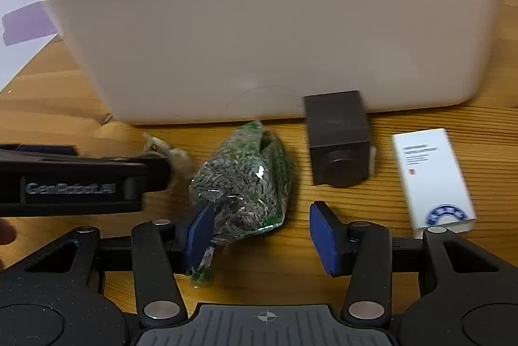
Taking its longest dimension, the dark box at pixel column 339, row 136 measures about 5 centimeters.
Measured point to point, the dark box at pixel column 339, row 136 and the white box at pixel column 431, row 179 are 5 centimeters apart.
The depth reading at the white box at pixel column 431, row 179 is 16 centimeters.
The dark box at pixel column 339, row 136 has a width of 3 centimeters.
